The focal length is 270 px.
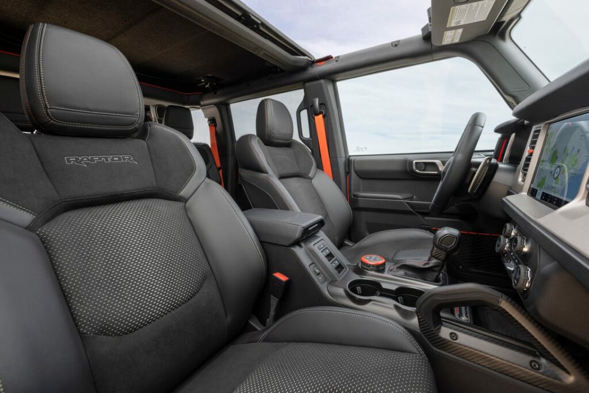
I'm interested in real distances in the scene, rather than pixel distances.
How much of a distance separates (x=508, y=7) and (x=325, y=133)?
155 centimetres

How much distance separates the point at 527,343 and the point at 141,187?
1242 mm

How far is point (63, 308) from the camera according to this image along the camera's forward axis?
1.92 feet

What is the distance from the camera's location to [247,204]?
285cm

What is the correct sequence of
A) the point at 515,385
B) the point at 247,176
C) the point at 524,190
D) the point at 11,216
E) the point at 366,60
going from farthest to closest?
the point at 366,60
the point at 247,176
the point at 524,190
the point at 515,385
the point at 11,216

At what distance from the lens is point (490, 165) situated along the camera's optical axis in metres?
1.26

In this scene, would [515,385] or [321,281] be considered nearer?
[515,385]

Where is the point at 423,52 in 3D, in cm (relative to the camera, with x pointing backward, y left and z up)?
(-206, -100, 112)

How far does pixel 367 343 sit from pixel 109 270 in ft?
2.37

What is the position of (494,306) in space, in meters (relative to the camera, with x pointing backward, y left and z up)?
(-0.71, -0.53, -0.29)

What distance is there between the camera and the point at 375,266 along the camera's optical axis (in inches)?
48.7

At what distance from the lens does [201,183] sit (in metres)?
1.00

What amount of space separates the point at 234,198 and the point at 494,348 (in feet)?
9.09

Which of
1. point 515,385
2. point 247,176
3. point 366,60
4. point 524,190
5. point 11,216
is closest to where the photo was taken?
point 11,216

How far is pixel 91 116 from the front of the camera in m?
0.77

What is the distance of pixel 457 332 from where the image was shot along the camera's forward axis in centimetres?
79

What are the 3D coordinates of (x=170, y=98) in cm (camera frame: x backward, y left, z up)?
(-352, 165, 130)

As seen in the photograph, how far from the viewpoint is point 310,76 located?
2.63 metres

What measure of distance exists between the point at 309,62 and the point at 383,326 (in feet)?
8.21

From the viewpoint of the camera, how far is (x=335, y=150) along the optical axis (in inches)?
105

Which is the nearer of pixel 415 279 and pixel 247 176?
pixel 415 279

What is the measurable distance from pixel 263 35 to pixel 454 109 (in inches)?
66.2
